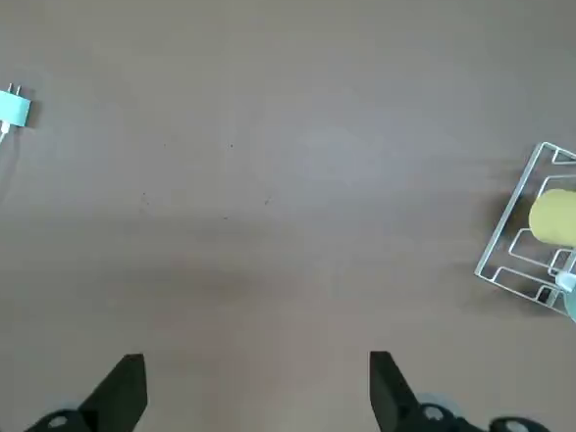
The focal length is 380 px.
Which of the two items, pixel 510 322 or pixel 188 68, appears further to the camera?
pixel 510 322

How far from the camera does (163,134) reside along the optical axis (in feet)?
1.91

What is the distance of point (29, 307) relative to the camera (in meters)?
0.60

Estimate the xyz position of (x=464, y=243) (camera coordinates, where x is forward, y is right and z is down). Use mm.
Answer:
(601, 278, 43)

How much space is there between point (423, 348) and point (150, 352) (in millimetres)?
444

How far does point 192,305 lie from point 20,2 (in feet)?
1.73

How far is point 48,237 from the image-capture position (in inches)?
23.32

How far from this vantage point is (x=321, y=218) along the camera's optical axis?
1.952 ft

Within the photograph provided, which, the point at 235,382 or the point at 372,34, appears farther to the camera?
the point at 235,382

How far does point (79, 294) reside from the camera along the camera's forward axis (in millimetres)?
601

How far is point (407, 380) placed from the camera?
62.0 cm

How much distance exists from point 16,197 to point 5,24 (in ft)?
0.85

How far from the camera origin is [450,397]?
0.62m

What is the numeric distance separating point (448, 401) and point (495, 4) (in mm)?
627

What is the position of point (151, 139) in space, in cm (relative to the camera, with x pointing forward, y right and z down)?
(58.2, -21.0, -11.8)

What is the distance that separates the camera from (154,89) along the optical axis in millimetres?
575

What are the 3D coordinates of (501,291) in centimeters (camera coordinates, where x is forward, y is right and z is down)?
(60.8, 34.3, 12.1)

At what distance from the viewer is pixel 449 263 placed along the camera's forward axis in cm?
60.4

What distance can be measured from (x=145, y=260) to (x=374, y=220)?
366 millimetres

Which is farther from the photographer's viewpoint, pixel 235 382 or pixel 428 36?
pixel 235 382

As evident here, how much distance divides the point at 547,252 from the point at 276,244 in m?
0.43
